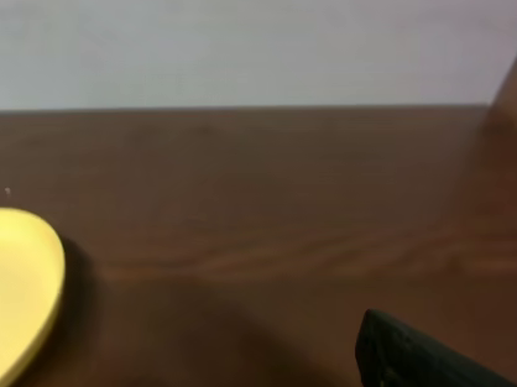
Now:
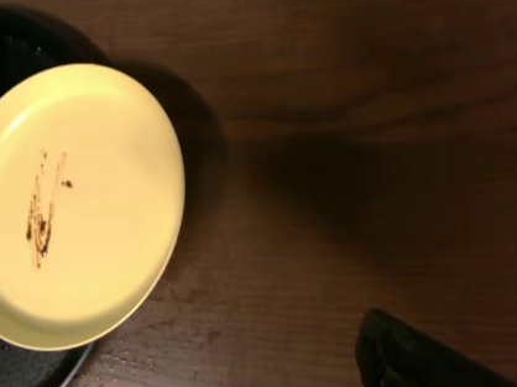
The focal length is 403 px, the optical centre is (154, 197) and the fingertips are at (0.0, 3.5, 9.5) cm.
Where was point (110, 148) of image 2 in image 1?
[0, 274]
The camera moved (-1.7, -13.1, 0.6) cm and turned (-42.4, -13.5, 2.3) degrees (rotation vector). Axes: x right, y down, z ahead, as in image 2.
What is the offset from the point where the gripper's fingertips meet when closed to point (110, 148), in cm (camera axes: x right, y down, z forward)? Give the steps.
Match in image 1: (0, 274)
Lens distortion: small
Without the rotation = (0, 274) rotated by (42.4, 13.5, -2.3) degrees = (89, -42)
Parallax in y = -42 − 148 = -190 px
Pixels from centre = -42 − 197 = -239 px
Depth = (focal length × move down − pixels from centre × move ahead) ÷ parallax = (403 × (-13.1) − (-239) × 0.6) ÷ (-190) = (-5279.3 − (-143.4)) ÷ (-190) = -5135.9 ÷ (-190) = 27.0 cm
Right of the camera = (x − centre x) × depth ÷ focal length = (110 − 154) × 27.0 ÷ 403 = -2.9 cm
Down from the camera = (y − centre y) × depth ÷ focal length = (148 − 197) × 27.0 ÷ 403 = -3.3 cm
Offset = (right, down, depth) − fingertips = (-2.9, -3.3, 27.0) − (0.0, 3.5, 9.5) = (-2.9, -6.8, 17.5) cm
Would the fingertips close on that exact spot? no
